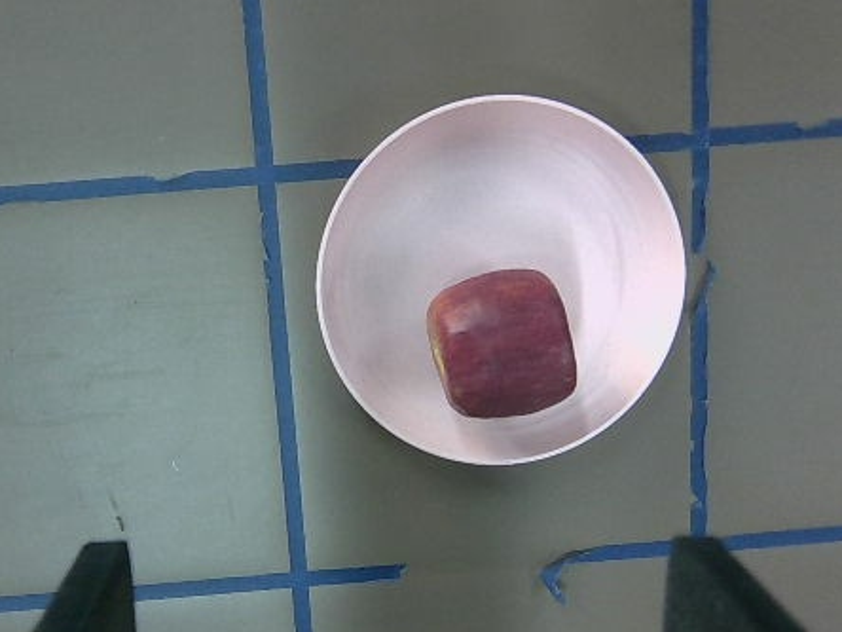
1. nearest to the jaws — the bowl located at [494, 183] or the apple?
Comparing the bowl with the apple, the fingertips are nearer to the apple.
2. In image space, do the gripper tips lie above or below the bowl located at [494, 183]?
In the image, the gripper tips are below the bowl located at [494, 183].
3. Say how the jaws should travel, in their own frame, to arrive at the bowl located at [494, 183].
In the gripper's own frame, the offset from the fingertips to the bowl located at [494, 183] is 67 mm to the right, 58 mm up and 343 mm forward.
